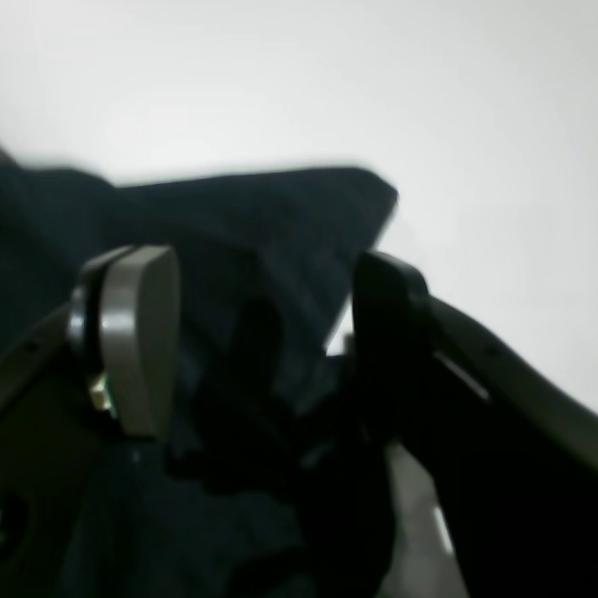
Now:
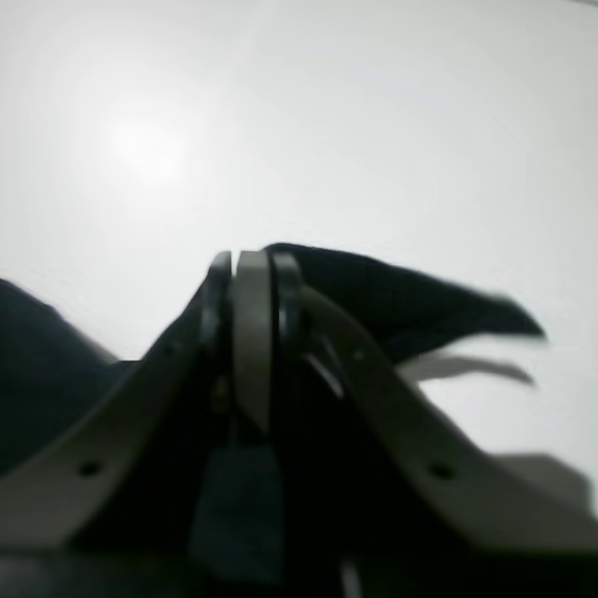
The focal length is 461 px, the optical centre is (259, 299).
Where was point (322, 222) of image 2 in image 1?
out of view
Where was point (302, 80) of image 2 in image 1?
out of view
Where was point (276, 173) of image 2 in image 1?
out of view
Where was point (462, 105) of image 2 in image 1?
out of view
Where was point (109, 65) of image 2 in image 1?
out of view
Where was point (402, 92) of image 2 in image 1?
out of view
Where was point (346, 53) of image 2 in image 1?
out of view
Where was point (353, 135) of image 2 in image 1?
out of view
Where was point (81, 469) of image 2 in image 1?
on the gripper
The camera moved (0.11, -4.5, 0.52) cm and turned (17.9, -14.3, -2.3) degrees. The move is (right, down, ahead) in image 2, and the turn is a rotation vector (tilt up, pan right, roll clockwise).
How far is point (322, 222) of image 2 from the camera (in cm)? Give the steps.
Same point in image 1: out of view, so can't triangulate
Depth by eye ≈ 28.2 cm
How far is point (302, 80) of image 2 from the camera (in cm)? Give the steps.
Same point in image 1: out of view, so can't triangulate
Depth by eye ≈ 32.2 cm
